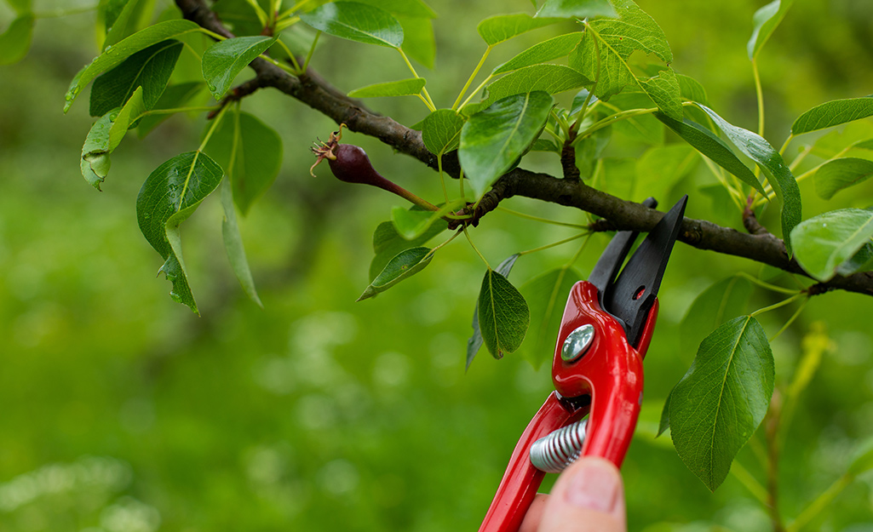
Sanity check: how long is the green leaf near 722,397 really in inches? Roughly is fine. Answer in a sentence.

Tip to tip, the green leaf near 722,397 measures about 2 inches.

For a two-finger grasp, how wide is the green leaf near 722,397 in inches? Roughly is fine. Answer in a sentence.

For the green leaf near 722,397, the width is 1 inch.

